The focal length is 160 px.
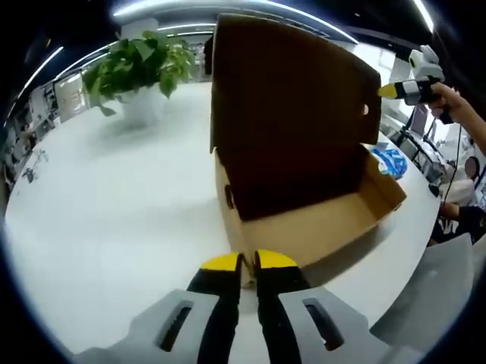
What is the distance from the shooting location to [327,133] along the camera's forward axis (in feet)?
0.702

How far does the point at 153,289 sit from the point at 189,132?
0.360 metres

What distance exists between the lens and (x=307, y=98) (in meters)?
0.177

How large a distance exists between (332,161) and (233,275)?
25.1 cm

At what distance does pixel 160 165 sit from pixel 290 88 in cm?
26.9

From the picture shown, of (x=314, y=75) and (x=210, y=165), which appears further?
(x=210, y=165)

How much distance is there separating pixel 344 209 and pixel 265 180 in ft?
0.496

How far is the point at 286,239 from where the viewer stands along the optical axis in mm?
196

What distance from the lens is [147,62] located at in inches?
9.66

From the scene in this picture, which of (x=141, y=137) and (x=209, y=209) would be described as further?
(x=141, y=137)

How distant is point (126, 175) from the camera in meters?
0.257

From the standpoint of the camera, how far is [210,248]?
191mm

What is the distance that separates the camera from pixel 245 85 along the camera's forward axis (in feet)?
0.495

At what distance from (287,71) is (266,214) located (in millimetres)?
190

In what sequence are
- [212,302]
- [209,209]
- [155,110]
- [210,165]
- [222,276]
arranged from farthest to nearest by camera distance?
[155,110] > [210,165] > [209,209] > [222,276] > [212,302]

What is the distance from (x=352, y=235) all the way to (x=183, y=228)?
0.258m

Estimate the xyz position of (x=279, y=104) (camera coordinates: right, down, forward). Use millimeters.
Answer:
(37, -91, 173)

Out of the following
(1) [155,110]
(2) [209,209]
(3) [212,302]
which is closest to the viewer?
(3) [212,302]

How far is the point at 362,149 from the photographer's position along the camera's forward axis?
0.257 metres

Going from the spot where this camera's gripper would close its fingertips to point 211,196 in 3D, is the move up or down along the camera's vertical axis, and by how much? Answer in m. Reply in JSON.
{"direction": "up", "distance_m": 0.026}

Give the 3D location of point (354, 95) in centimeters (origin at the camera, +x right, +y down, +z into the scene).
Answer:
(16.7, -13.5, 18.7)

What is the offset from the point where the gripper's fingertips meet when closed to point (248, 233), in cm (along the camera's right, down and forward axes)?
(0.2, 1.8, 7.2)

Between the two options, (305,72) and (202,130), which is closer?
(305,72)

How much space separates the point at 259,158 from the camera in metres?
0.211

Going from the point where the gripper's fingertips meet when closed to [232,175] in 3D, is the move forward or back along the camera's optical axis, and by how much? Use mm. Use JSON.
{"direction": "forward", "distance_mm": 93}

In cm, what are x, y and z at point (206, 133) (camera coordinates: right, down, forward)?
(-10.6, -11.8, 38.4)

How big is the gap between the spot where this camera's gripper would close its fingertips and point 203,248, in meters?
0.094
